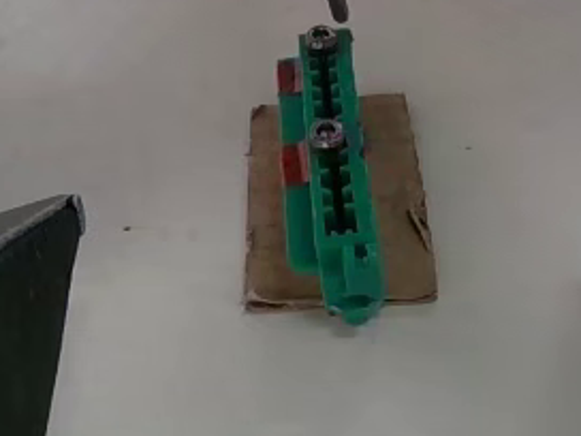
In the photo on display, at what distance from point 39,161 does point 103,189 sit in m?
0.015

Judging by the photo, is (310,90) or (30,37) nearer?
(310,90)

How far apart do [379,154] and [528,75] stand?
0.033 m

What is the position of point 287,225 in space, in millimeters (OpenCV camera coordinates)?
(-1, 1, 121)

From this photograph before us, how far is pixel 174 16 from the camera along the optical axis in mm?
167

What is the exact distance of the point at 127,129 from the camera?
149mm

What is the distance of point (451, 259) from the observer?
0.409 ft

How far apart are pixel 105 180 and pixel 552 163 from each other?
74 millimetres

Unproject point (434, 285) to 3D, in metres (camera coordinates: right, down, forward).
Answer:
(0.021, 0.009, 0.121)

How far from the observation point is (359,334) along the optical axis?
11.9 centimetres

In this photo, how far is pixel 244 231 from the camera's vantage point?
133 mm

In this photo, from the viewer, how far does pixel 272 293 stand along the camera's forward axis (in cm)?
12.3

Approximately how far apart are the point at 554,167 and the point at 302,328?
0.048 meters

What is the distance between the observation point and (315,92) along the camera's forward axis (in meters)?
0.126

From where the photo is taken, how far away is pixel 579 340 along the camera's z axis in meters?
0.114

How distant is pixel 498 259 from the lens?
123 mm

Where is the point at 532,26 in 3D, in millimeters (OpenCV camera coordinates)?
(45, -35, 152)

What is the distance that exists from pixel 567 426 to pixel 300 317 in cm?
3.9

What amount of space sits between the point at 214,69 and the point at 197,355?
59mm
